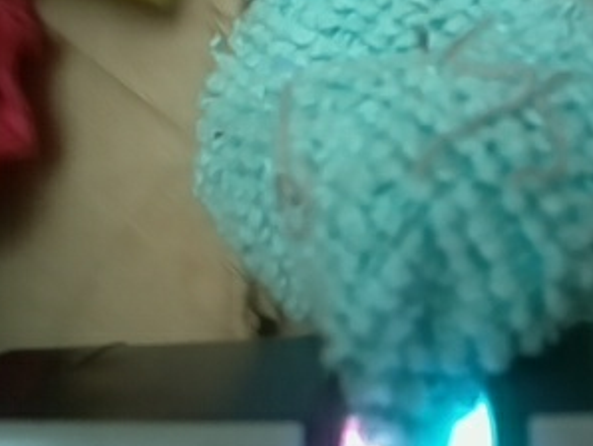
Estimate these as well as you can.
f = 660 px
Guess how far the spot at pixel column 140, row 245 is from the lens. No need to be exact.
144 mm

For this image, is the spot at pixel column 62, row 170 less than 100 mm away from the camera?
no

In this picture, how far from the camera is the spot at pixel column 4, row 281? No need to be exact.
150 mm

